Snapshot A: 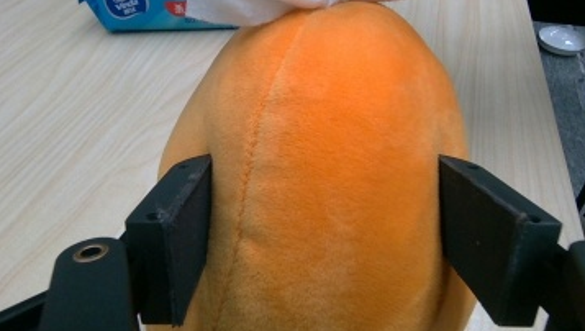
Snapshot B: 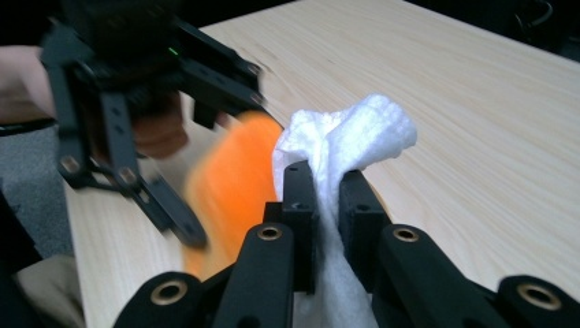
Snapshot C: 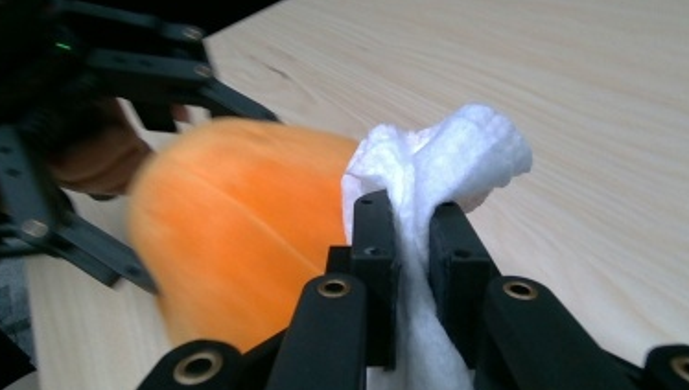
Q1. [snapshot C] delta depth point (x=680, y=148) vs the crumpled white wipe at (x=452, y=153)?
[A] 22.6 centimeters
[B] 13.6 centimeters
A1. B

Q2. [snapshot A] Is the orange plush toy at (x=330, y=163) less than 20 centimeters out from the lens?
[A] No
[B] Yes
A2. B

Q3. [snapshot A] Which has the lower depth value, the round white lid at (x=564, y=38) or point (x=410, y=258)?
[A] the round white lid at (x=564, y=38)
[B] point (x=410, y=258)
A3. B

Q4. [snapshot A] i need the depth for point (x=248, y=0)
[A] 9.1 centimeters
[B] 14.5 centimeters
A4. A

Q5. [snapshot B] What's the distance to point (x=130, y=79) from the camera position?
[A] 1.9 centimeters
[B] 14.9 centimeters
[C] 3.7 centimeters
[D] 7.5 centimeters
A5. B

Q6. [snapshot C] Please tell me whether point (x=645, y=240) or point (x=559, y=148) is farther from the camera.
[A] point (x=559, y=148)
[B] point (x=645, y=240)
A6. A

